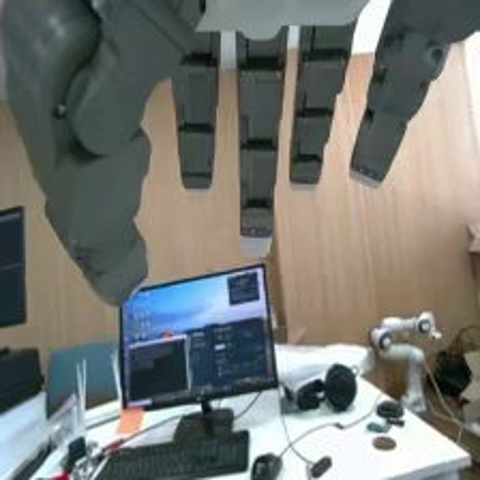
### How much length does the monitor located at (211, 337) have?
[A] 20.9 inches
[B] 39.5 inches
A

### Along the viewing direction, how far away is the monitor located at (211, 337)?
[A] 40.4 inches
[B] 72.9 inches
A

